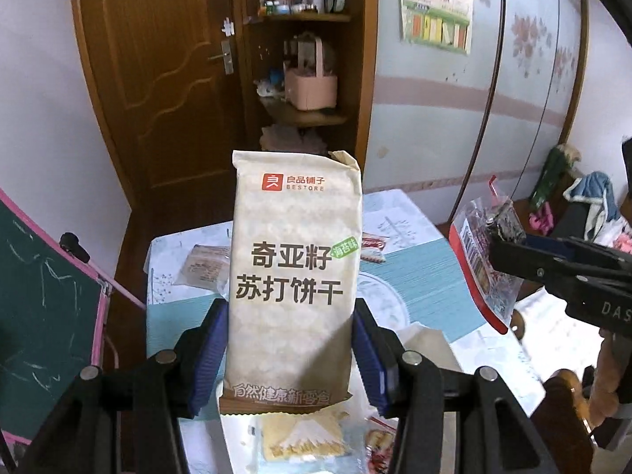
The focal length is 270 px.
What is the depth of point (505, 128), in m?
1.07
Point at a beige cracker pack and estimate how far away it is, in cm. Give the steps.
Pixel: (297, 227)
Edges: (230, 279), (356, 286)
Apparent size = sqrt((356 - 230)^2 + (286 - 279)^2) = 126 px
True size ≈ 5.6 cm
Distance from the camera = focal length * true size / apparent size = 270 * 5.6 / 126 = 12.0 cm
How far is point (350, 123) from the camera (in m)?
0.96
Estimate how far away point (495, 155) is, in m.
1.20
